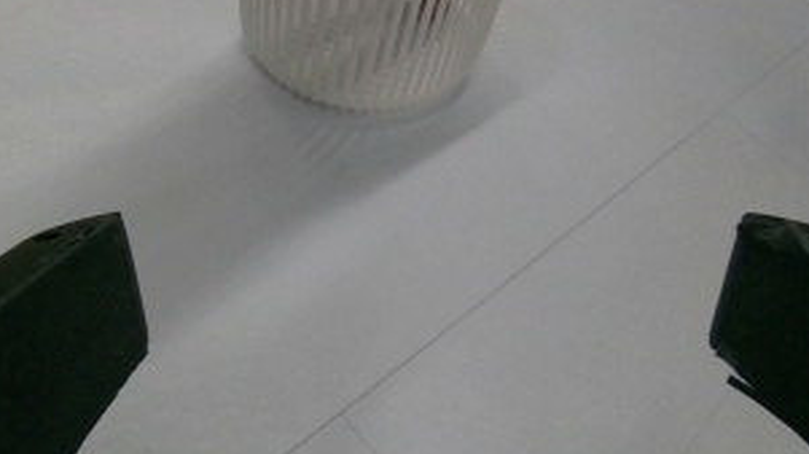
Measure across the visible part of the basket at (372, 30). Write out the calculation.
True size ≈ 11.4 cm
Edges: (243, 40), (485, 40)
Size in pixels = 485 - 243 = 242 px
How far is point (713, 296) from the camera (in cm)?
26.4
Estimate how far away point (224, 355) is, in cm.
19.6
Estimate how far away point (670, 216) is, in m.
0.287
